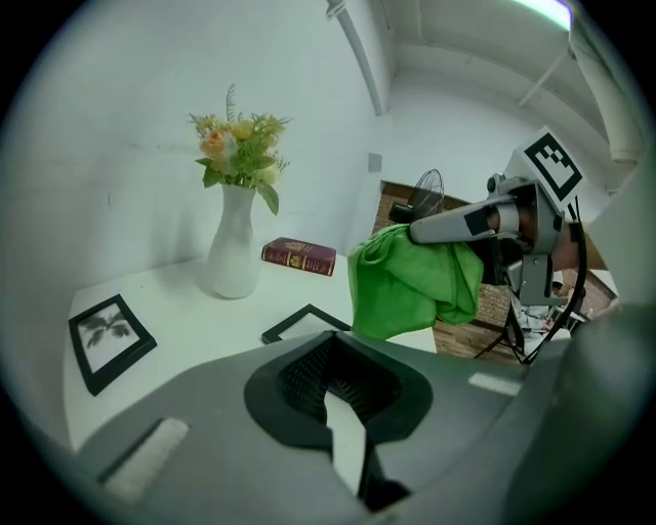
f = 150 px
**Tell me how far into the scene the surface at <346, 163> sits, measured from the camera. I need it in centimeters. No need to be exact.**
105 cm

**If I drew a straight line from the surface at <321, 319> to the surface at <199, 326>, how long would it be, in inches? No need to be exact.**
8 in

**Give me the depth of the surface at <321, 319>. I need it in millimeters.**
259 mm

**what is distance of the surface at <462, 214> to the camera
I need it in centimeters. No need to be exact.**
11 cm

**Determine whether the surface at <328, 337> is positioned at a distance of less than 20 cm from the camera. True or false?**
true

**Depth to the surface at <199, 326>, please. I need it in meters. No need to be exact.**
0.18 m

